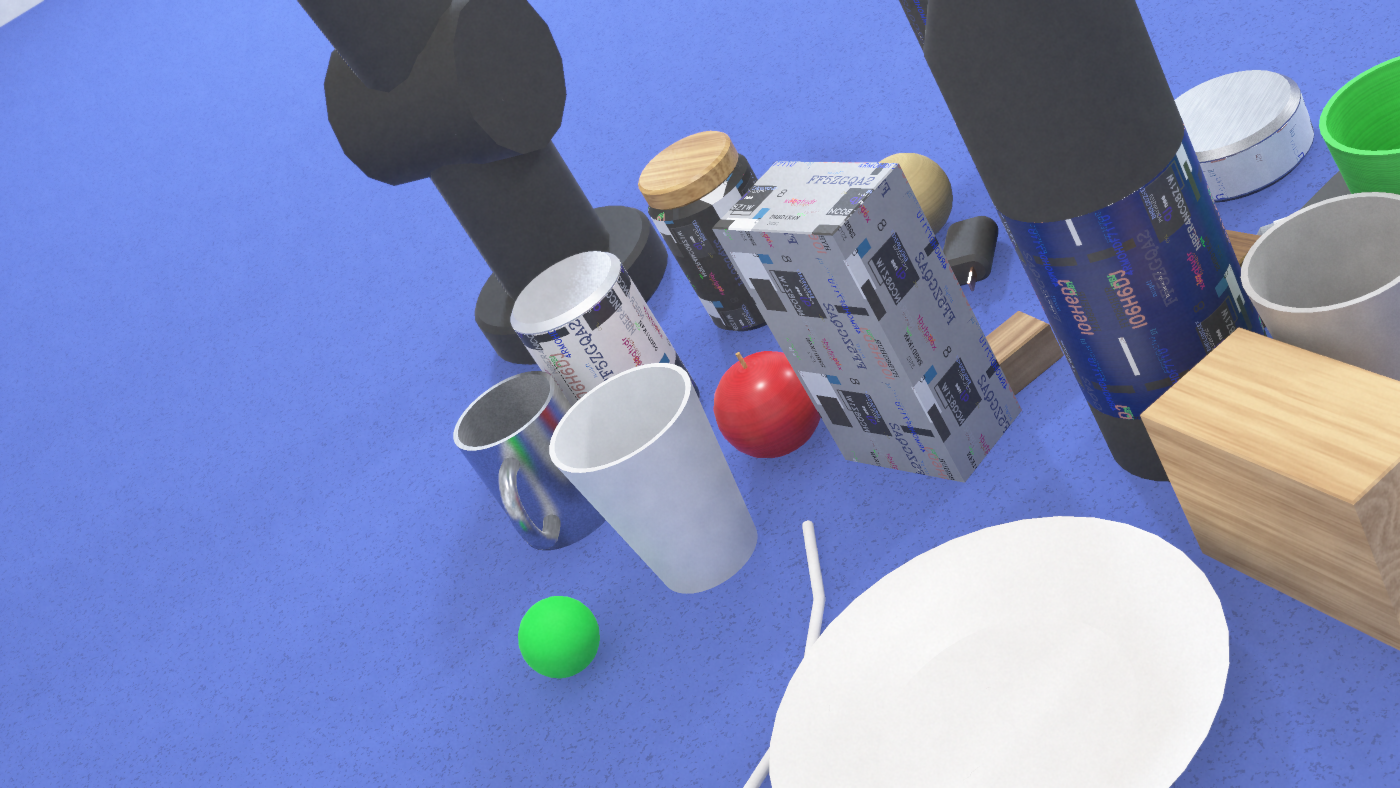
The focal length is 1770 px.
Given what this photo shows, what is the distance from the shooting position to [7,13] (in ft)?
10.730

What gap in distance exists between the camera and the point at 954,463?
0.892 meters

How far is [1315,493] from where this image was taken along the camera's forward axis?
2.171 feet

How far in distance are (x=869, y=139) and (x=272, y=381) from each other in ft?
1.711

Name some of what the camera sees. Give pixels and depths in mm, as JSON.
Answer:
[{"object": "plug", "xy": [971, 249], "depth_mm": 1031}, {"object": "block", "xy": [1024, 349], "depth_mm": 929}]

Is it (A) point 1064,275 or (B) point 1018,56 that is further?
(A) point 1064,275

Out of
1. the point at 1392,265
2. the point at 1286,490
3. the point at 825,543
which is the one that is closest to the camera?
the point at 1286,490

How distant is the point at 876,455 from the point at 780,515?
62 mm

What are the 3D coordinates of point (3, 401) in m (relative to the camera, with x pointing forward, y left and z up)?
(1.686, 0.664, -0.007)

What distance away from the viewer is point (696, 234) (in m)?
1.074

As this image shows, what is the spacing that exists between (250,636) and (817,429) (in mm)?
397

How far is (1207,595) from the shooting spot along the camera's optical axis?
730 millimetres

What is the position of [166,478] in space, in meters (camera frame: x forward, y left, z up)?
(1.372, 0.414, -0.066)

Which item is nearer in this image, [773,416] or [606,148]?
[773,416]

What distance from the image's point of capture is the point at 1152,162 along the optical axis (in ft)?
2.419

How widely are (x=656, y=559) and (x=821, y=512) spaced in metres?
0.092

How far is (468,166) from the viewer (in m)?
1.157

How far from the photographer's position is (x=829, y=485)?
3.129 ft
